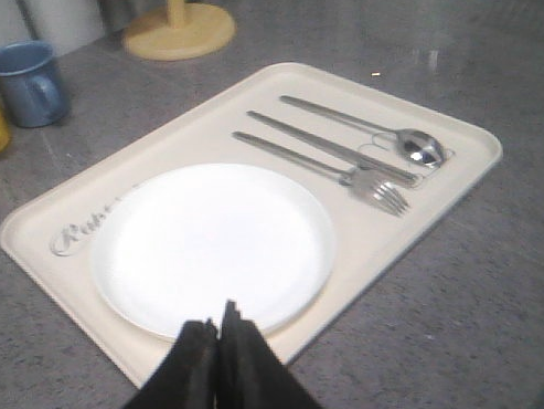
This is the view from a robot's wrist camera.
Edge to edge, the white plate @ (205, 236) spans 187 mm.
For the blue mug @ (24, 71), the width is 61 mm.
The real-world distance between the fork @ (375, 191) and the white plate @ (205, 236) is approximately 150 mm.
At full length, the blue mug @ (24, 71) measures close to 91 mm.
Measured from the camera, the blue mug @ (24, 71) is 540 mm away.
